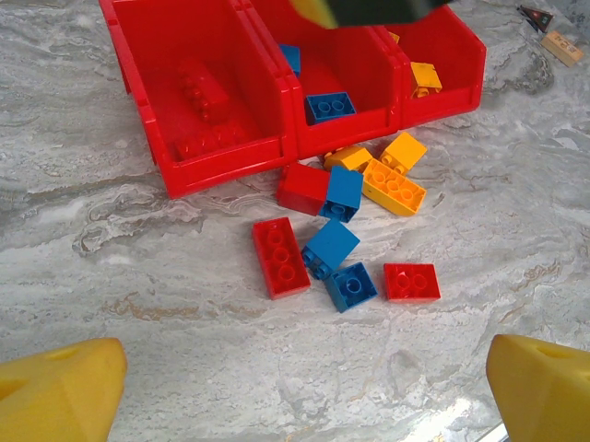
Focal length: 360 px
> gripper cam: up or down to line up with the red tray at (228, 39)?
up
> I'm aiming for the red tray at (228, 39): left or right from here?
left
> Which of the orange-yellow brick at (385, 186) and the red lego at (275, 243) has the smaller distance to the fingertips?
the red lego
> From the tips of the fingers, how far is it to the blue lego at (335, 241), in mm?
215 mm
> If the gripper moves 800 mm in the direction it points, is it still short of the red tray at (228, 39), or not?
no
